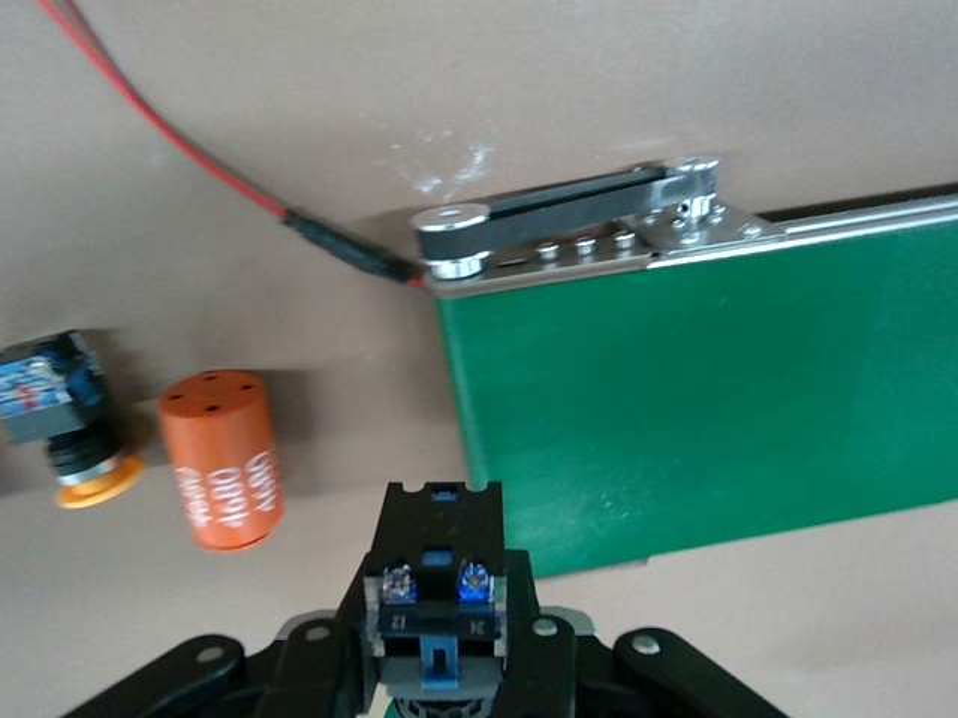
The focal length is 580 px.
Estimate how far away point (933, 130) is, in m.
0.271
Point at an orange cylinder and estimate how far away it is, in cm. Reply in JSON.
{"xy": [214, 412], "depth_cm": 25.8}
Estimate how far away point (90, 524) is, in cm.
32.5
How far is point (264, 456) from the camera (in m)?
0.282
